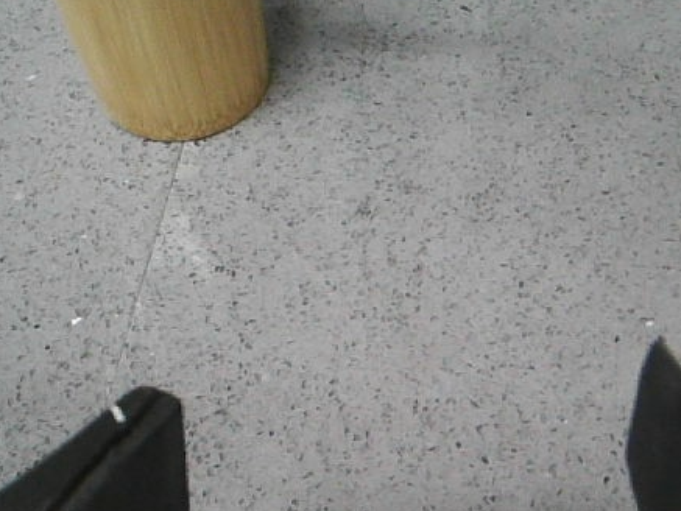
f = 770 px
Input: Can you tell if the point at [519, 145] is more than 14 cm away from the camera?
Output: yep
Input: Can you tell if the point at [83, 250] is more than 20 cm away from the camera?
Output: yep
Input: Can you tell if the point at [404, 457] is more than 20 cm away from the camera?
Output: yep
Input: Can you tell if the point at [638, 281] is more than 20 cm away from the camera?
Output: yep
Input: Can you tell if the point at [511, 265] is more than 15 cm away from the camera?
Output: yep
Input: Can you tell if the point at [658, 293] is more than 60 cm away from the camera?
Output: nope
